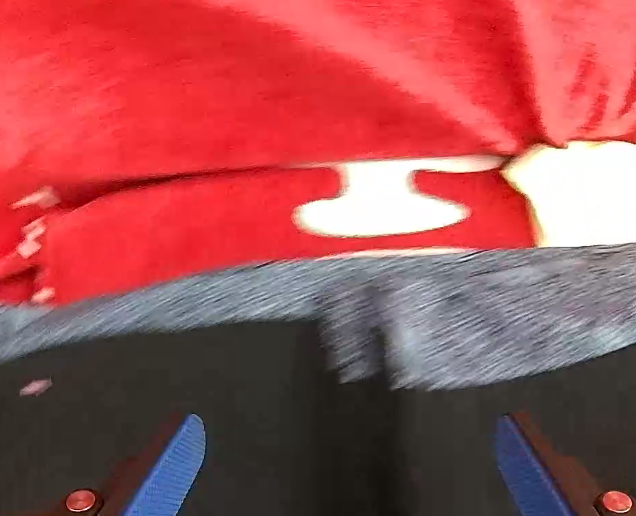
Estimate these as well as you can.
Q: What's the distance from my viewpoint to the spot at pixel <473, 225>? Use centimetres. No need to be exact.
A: roughly 24 centimetres
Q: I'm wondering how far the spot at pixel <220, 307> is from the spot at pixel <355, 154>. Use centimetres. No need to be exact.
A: roughly 11 centimetres
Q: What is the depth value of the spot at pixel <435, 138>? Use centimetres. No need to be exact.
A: roughly 23 centimetres
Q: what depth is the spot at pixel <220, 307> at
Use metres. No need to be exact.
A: roughly 0.20 metres
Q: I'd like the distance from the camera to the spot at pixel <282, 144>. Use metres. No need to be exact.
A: roughly 0.23 metres
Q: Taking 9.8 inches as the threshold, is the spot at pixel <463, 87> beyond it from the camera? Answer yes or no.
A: no
